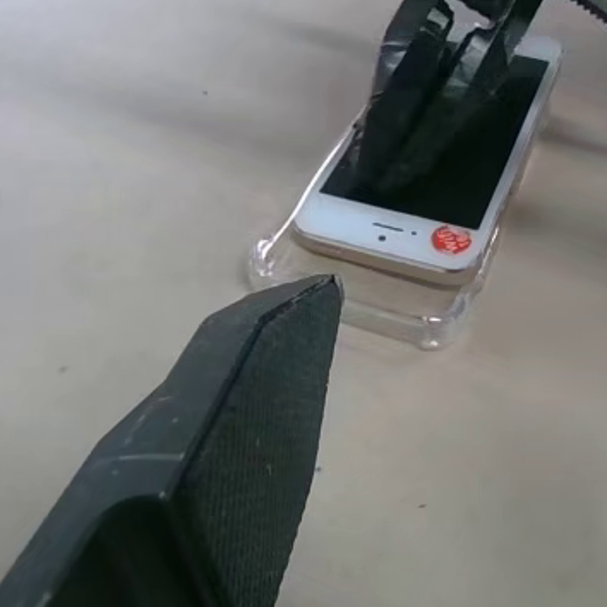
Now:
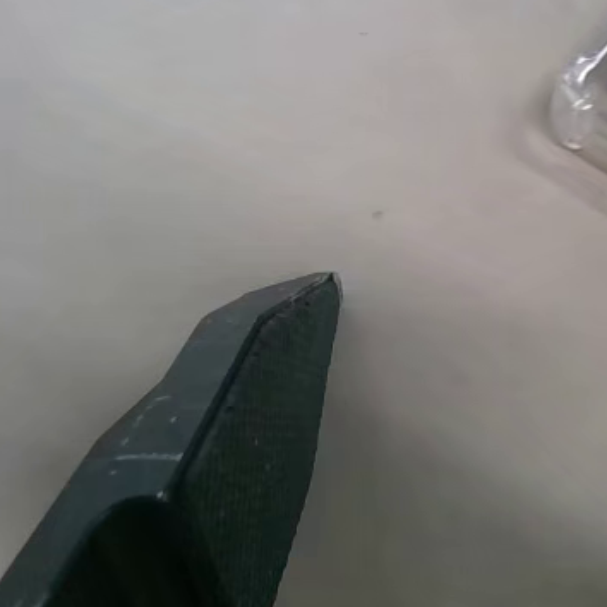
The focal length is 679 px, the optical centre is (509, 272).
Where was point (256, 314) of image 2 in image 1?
on the gripper
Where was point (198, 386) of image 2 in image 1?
on the gripper
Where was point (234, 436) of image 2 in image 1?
on the gripper
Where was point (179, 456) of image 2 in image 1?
on the gripper
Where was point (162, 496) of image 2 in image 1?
on the gripper
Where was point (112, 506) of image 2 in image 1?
on the gripper
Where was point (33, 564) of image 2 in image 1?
on the gripper
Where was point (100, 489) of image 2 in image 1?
on the gripper
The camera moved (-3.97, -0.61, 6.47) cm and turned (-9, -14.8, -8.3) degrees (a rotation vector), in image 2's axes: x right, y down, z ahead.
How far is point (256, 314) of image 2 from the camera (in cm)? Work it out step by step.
Same point in image 1: it moves with the camera, so can't triangulate
Depth by eye ≈ 7.6 cm
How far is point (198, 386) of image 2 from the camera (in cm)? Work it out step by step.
Same point in image 1: it moves with the camera, so can't triangulate
Depth by eye ≈ 6.5 cm
